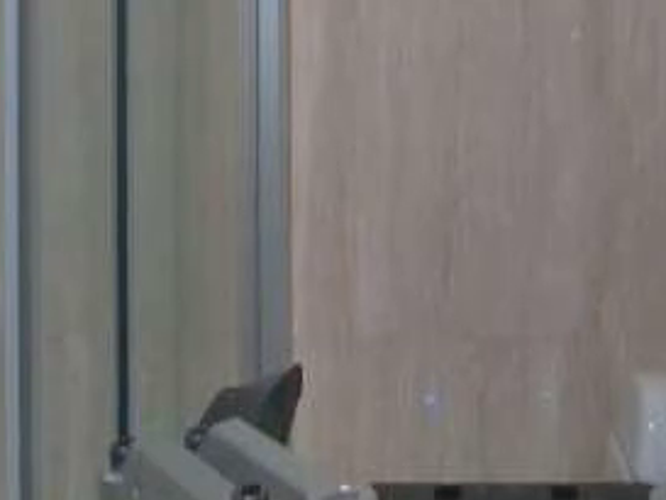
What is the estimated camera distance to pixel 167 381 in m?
0.642

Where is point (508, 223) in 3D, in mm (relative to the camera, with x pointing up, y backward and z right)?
(21, -861, 193)

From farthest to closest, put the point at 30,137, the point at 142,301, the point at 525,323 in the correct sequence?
the point at 525,323 > the point at 142,301 > the point at 30,137

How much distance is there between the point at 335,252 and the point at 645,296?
347 mm

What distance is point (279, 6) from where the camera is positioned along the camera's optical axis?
852 millimetres

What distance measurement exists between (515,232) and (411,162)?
0.130 m

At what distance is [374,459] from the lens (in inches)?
34.63

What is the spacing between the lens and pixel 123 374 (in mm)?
505

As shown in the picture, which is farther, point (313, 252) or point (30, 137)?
point (313, 252)

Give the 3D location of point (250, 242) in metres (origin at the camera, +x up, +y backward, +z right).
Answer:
(0.007, -0.831, -0.083)

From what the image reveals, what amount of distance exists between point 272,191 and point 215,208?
0.261ft

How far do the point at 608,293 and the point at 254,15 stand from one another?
17.59 inches

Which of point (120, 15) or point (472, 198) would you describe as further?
point (472, 198)

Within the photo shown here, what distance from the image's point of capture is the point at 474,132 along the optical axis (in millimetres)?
862

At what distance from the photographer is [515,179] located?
860 mm

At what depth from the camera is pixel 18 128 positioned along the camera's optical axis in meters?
0.440

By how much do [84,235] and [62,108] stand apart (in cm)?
5.6

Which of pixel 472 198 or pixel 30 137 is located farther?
pixel 472 198

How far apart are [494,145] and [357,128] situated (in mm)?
151

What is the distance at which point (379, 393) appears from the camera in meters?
0.875

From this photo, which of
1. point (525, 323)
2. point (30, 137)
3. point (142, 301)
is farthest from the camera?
point (525, 323)

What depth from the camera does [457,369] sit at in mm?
868

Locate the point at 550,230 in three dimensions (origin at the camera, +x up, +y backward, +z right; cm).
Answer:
(1.5, -85.8, 23.9)
